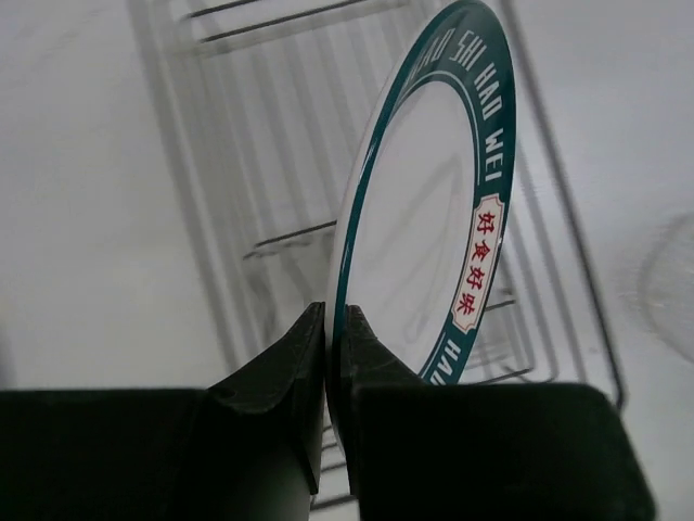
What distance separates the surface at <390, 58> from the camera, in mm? It's about 402mm away.
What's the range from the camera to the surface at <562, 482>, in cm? Estimated at 2.9cm.
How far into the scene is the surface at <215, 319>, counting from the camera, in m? The depth is 0.390m.
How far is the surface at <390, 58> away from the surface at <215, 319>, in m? Roughly 0.296m.
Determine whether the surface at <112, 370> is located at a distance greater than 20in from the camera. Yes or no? No
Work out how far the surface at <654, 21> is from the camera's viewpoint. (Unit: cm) It's roughly 40.9cm from the lens.
